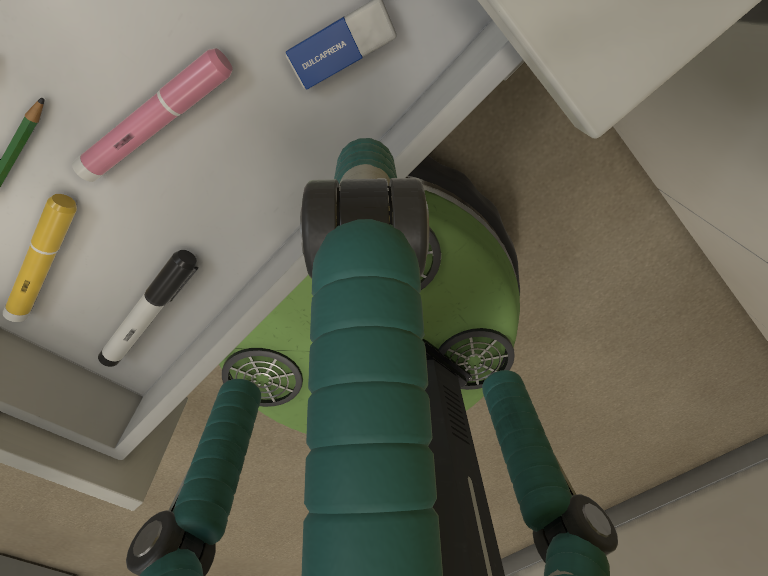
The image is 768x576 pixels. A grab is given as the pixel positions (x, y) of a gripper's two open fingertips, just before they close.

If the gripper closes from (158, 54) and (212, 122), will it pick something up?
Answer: Yes

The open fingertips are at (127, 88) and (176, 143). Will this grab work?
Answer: Yes

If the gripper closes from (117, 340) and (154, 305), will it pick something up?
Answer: No

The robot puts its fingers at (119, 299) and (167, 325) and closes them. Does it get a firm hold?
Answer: Yes

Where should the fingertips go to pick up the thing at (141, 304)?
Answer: [[124, 294], [170, 320]]

